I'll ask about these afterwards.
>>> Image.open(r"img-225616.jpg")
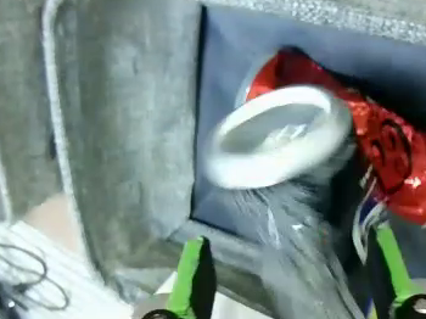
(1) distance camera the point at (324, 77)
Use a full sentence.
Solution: Looking through the camera, the point at (324, 77) is about 23.1 cm away.
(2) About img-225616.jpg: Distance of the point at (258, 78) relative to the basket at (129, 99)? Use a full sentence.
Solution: Going straight from the basket at (129, 99) to the point at (258, 78) covers 9.8 cm.
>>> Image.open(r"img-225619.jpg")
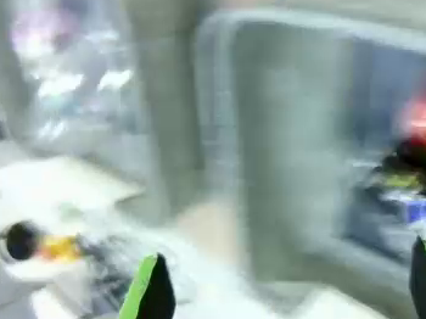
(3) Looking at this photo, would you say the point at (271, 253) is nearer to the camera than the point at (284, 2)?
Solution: no
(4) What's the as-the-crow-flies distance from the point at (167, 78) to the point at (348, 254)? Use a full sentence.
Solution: The vector from the point at (167, 78) to the point at (348, 254) has a length of 19.5 cm.
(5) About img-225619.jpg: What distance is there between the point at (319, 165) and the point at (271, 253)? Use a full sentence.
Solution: A straight line from the point at (319, 165) to the point at (271, 253) would be 7.9 cm long.
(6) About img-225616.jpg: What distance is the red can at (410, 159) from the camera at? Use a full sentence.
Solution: Along the camera's viewing axis, the red can at (410, 159) is 20.8 cm out.
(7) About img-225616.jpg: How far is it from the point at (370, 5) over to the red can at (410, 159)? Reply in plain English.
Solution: Straight-line distance, the point at (370, 5) to the red can at (410, 159): 9.3 cm.
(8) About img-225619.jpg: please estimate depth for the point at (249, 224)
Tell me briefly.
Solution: The point at (249, 224) sits 31.0 cm from the camera.
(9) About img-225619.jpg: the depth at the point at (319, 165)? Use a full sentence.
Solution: The distance between the lens and the point at (319, 165) is 31.7 cm.
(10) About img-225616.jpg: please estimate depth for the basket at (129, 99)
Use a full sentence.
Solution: The camera sees the basket at (129, 99) at a depth of 28.7 cm.
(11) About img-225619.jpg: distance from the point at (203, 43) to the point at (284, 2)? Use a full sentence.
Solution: The direct distance between the point at (203, 43) and the point at (284, 2) works out to 14.6 cm.
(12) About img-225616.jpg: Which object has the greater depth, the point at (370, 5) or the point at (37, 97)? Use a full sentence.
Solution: Of the pair the point at (370, 5) and the point at (37, 97), the one farther out is the point at (37, 97).
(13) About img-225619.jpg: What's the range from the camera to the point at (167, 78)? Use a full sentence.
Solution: The z-distance from the camera to the point at (167, 78) is 31.9 cm.
